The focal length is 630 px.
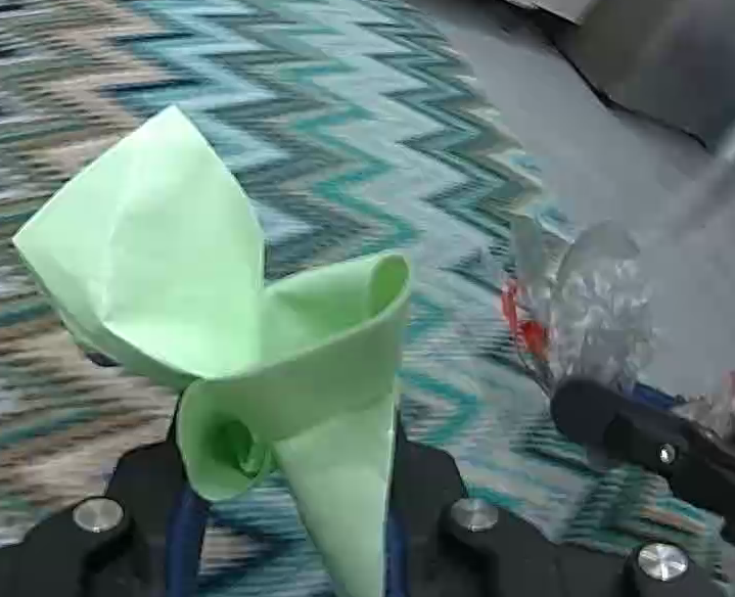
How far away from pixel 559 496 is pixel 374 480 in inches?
6.75

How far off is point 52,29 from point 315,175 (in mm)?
144

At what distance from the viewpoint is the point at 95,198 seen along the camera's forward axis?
4.17 inches

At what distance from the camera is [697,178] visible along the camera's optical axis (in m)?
2.29

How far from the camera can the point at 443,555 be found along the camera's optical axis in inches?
3.16

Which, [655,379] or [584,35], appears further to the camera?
[584,35]

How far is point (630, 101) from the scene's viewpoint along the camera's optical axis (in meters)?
2.14

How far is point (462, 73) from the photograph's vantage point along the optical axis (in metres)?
0.42

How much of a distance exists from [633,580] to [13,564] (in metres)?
0.08

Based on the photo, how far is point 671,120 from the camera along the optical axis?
234.8cm

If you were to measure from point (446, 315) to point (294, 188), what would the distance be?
3.31 inches

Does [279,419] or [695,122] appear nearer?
[279,419]

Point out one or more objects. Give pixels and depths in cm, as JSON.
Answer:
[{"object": "crumpled green paper", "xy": [216, 301], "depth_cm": 11.1}]

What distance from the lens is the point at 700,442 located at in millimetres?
165

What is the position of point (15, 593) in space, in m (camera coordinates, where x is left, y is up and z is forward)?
(0.041, -0.037, 0.061)

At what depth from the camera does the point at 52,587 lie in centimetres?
6.4

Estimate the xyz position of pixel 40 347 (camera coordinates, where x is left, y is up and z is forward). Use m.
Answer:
(0.097, -0.016, 0.169)

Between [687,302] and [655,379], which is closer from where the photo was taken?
[655,379]
